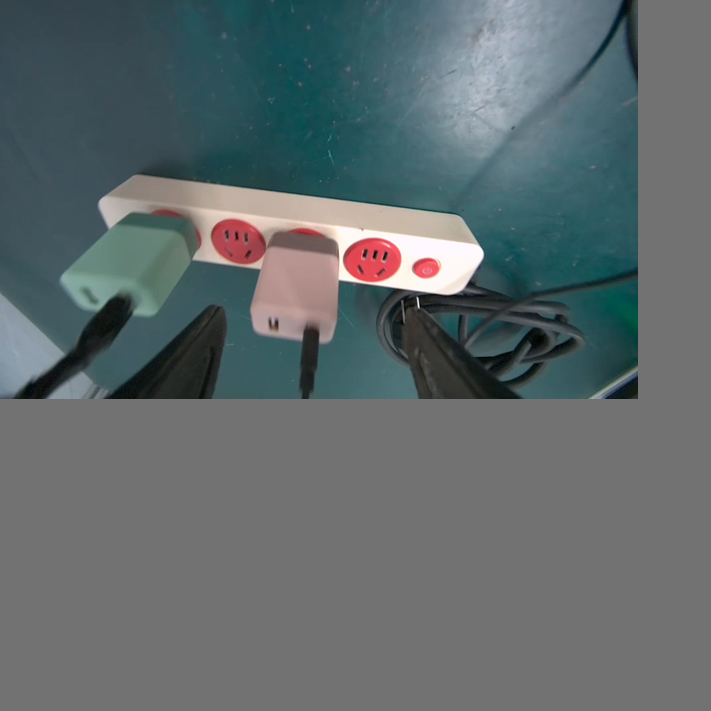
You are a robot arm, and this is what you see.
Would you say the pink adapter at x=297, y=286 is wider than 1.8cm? Yes
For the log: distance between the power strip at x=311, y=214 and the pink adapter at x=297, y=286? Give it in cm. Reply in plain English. The actual distance between the power strip at x=311, y=214 and the pink adapter at x=297, y=286 is close to 4.4cm.
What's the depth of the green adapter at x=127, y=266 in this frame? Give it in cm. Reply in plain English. The green adapter at x=127, y=266 appears at a camera distance of 10.5cm.
